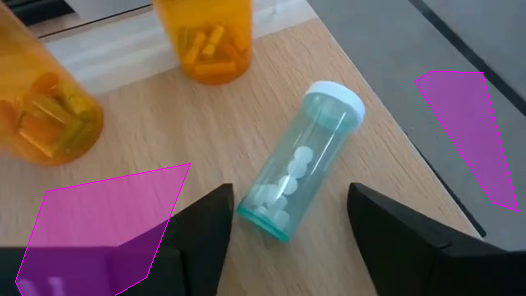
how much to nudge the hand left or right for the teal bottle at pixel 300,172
0.3cm right.
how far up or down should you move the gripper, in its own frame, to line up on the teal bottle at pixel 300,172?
0.9cm up.
